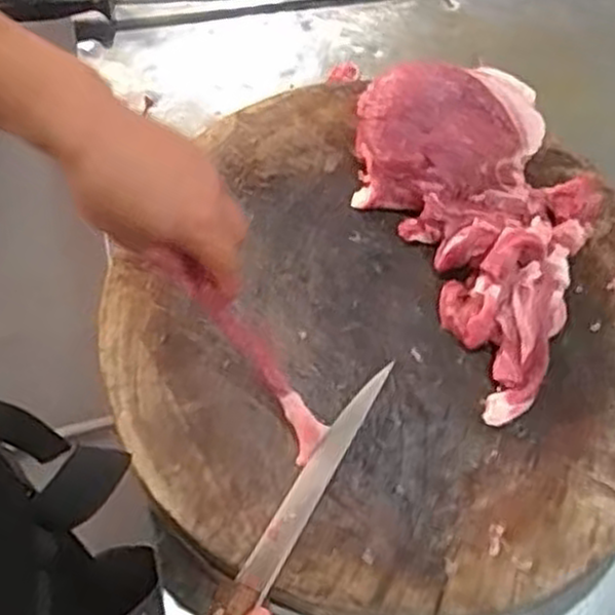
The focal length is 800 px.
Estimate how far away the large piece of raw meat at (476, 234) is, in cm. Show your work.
Edges: (366, 85), (544, 377)
True span ≈ 23.0 cm
Span in pixels = √((544 − 366)² + (377 − 85)²) = 342 px
Depth = focal length × true span / span in pixels = 800 × 23.0 / 342 = 53.8 cm
